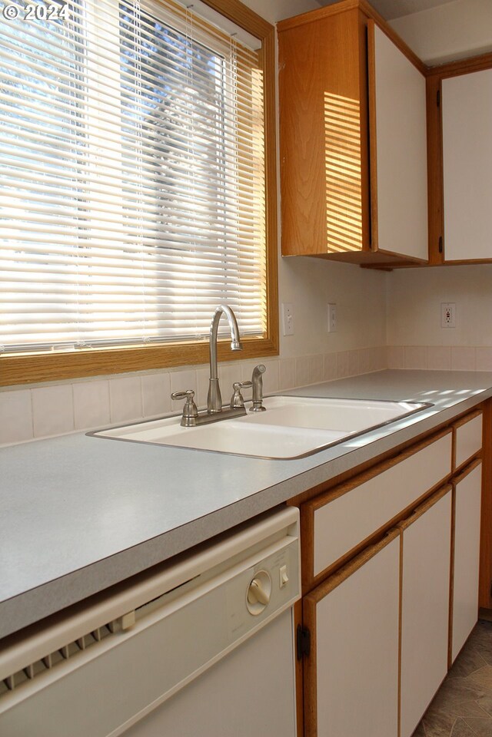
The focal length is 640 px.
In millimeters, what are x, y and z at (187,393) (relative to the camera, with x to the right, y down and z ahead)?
(-148, 64, 1633)

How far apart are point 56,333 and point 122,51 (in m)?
0.79

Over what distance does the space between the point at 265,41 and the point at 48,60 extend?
100cm

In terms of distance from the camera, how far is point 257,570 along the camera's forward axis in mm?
973

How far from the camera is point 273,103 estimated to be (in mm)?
2256

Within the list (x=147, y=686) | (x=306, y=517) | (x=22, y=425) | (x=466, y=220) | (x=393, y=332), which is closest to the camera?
(x=147, y=686)

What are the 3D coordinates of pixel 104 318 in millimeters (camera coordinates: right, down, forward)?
(-357, -125, 1609)

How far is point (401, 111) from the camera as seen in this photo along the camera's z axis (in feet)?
7.93

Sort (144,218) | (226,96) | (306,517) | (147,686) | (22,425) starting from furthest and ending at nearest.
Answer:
(226,96) → (144,218) → (22,425) → (306,517) → (147,686)

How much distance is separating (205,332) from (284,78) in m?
1.00

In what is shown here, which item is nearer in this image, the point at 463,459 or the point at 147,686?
the point at 147,686

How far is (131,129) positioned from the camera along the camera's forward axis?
1677 mm

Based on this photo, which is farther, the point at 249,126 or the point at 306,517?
the point at 249,126

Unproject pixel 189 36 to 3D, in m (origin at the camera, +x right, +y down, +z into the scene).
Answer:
(-0.17, -0.98, 1.89)

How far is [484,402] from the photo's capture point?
2.35 m

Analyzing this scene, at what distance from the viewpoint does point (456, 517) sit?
78.3 inches

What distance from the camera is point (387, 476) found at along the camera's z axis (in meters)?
1.45

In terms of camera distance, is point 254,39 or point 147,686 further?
point 254,39

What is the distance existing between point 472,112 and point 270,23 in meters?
0.96

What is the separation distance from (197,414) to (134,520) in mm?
824

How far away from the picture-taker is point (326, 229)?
2.20 meters

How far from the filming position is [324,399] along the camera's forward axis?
6.66 feet

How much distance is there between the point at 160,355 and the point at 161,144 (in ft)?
1.93
